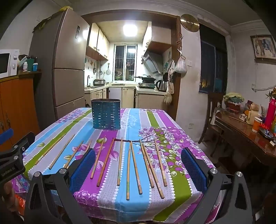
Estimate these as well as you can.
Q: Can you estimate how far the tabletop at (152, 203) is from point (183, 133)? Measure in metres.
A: 0.390
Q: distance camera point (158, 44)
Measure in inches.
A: 61.3
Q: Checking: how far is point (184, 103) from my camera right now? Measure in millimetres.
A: 1484
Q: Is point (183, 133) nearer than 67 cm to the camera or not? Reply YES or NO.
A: YES
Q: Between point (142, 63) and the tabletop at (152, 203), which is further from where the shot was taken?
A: point (142, 63)
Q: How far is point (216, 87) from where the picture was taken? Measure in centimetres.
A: 153.1
